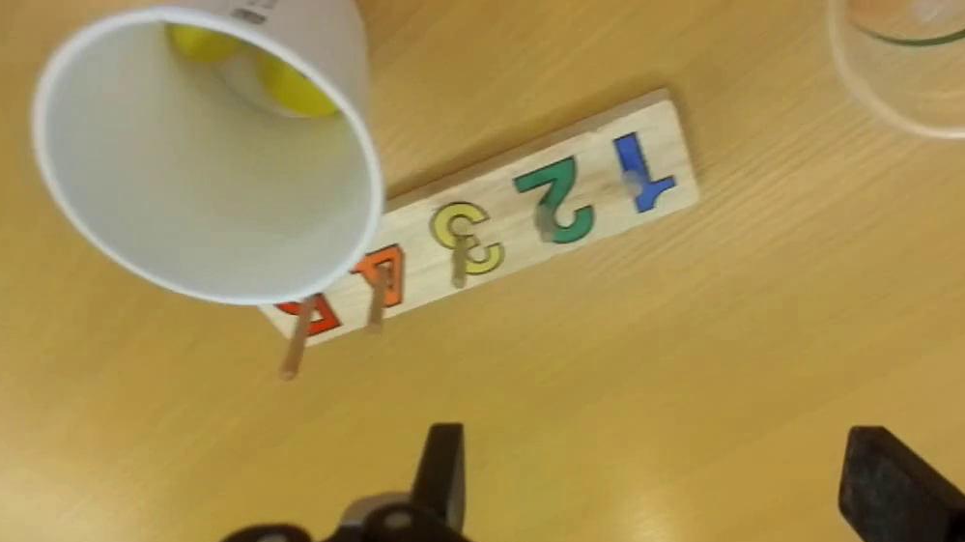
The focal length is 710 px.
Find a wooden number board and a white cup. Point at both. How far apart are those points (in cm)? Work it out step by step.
Wooden number board: pixel (615, 165), depth ≈ 30.5 cm
White cup: pixel (190, 192), depth ≈ 23.5 cm
Difference across the image ≈ 15.2 cm
Depth difference = 30.5 - 23.5 = 7.0 cm
Total distance = sqrt(difference across the image^2 + depth difference^2) = sqrt(15.2^2 + 7.0^2) = 16.7 cm
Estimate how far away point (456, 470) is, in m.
0.137
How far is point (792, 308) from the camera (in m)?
0.385
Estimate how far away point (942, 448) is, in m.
0.480
